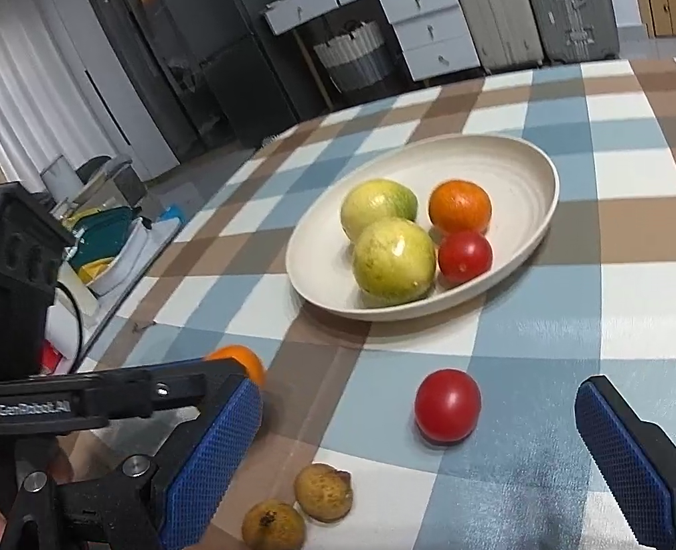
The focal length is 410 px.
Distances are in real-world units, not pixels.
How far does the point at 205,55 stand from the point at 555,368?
3.23 metres

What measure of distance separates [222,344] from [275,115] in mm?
2811

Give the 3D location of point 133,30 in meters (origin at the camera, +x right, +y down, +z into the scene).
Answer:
(-2.000, -2.162, 2.947)

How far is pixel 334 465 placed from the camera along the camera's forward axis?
213mm

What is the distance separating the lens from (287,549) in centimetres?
16.9

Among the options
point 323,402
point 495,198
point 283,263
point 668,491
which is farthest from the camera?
point 283,263

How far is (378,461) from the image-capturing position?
0.20 metres

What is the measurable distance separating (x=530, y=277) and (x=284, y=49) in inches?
113.62

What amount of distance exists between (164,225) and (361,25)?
1.83 meters

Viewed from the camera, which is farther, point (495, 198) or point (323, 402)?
point (495, 198)

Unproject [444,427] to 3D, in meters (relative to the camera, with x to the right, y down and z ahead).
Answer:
(0.048, 0.072, 0.179)

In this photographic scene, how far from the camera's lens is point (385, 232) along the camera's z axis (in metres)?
0.25

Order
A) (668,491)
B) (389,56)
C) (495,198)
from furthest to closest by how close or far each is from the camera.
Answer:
(389,56) > (495,198) > (668,491)

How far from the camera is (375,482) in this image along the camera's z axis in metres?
0.19

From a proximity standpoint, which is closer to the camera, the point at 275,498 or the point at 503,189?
the point at 275,498

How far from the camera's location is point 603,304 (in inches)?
7.89

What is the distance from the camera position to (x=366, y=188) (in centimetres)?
30.1

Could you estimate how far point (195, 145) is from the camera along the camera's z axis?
12.121 feet

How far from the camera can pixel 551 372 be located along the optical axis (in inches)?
7.47

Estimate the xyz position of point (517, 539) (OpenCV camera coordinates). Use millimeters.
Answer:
(71, 116, 139)

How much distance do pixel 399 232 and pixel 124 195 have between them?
84.88 inches

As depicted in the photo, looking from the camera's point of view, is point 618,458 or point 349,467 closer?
point 618,458

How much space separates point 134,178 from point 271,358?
7.657 feet
